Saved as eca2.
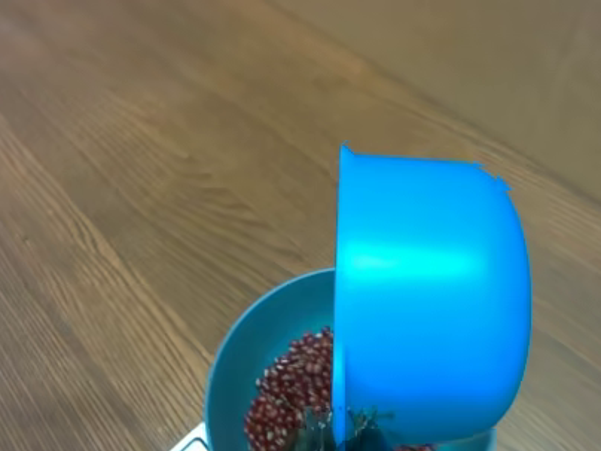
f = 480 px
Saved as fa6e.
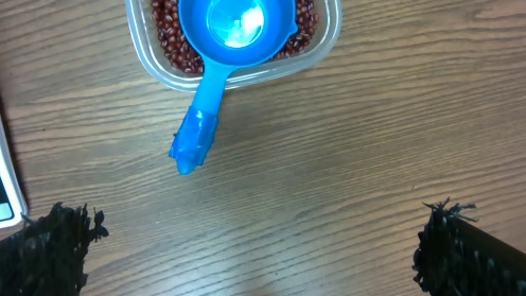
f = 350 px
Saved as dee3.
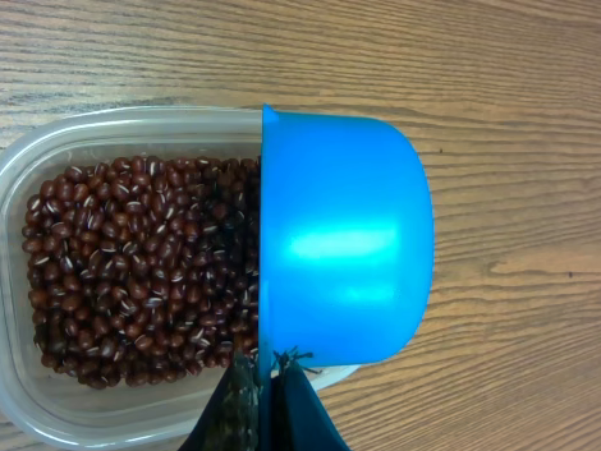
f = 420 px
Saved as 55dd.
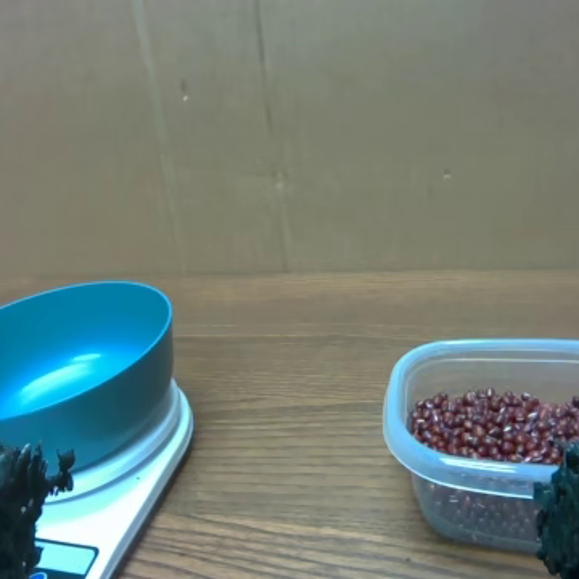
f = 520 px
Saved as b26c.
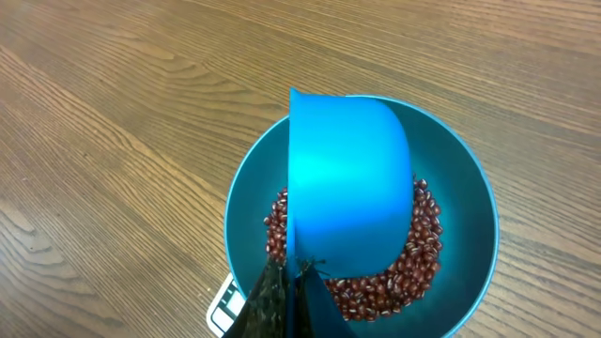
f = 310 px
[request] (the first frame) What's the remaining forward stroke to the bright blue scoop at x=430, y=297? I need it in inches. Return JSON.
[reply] {"value_in": 0.8}
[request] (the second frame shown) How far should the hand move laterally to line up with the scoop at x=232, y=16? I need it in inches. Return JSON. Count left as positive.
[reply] {"left_in": 1.0}
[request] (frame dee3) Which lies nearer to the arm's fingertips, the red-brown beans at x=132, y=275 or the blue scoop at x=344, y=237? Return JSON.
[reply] {"value": "blue scoop"}
